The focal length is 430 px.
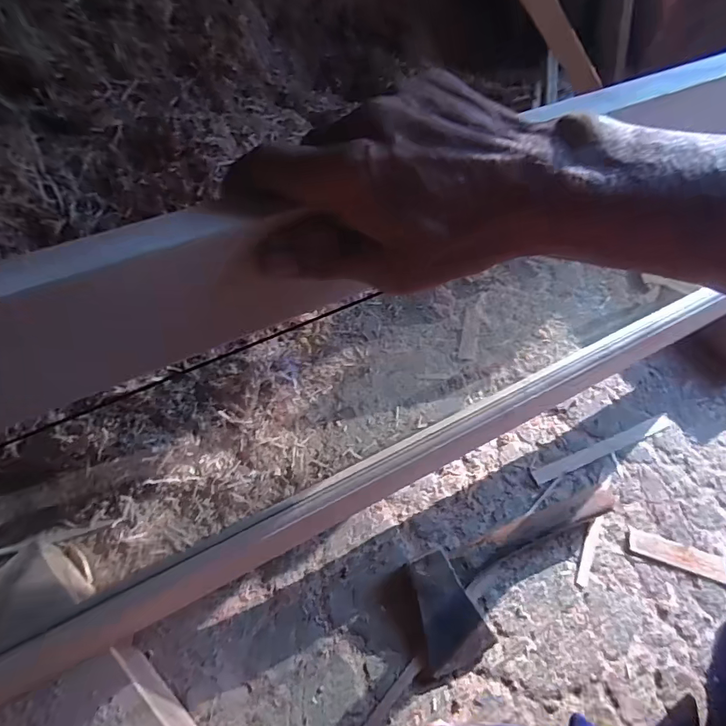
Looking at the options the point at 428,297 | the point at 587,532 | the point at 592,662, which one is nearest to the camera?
the point at 592,662

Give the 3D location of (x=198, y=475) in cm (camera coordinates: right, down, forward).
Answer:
(-20.5, 13.9, 53.1)

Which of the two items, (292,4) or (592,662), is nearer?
(592,662)

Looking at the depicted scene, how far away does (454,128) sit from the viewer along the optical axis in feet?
0.588

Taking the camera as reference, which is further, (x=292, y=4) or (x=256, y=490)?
(x=292, y=4)

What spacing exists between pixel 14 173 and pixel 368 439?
0.527 m

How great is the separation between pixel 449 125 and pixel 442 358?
1.643 feet

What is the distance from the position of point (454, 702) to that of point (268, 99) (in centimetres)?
87.1

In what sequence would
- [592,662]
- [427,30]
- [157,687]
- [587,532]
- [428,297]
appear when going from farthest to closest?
[427,30]
[428,297]
[587,532]
[592,662]
[157,687]

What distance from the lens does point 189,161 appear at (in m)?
0.551

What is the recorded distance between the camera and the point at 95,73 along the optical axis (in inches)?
22.60

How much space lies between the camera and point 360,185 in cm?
17.5

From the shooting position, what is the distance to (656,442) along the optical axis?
60.6 centimetres

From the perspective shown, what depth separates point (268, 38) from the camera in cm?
75.1

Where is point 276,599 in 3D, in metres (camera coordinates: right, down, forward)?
(-0.101, 0.274, 0.495)

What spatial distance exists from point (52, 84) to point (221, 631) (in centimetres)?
70.9

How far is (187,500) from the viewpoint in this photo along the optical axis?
1.708 feet

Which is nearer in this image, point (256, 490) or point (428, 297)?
point (256, 490)

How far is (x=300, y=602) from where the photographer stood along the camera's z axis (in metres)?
0.494

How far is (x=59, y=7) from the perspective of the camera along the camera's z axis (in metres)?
0.524

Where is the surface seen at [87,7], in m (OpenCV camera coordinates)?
(-0.354, -0.457, 0.551)

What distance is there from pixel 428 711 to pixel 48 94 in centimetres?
86.3

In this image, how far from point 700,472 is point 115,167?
2.932ft
